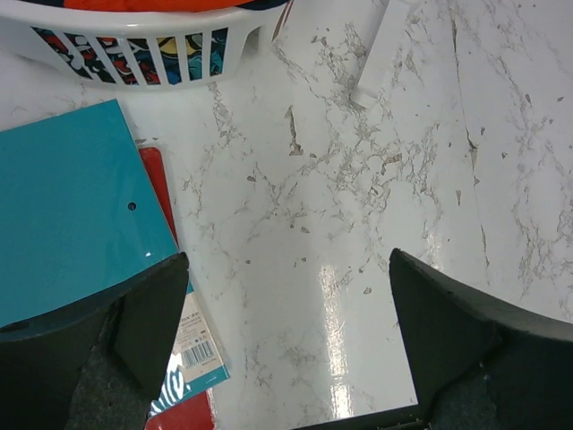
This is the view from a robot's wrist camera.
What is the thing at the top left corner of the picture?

A white plastic basket

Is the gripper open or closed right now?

The gripper is open, with a wide gap between its two fingers.

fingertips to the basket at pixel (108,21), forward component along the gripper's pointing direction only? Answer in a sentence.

The forward distance from the fingertips along the gripper's pointing direction to the basket at pixel (108,21) is 17.1 cm.

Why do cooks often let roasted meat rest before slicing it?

Resting helps the meat keep more of its juices when it is cut.

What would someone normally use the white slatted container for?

Holding or carrying things

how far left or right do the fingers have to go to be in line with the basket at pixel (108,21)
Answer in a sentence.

Relative to the jaws, the side-to-side position of the basket at pixel (108,21) is 12.2 cm left.

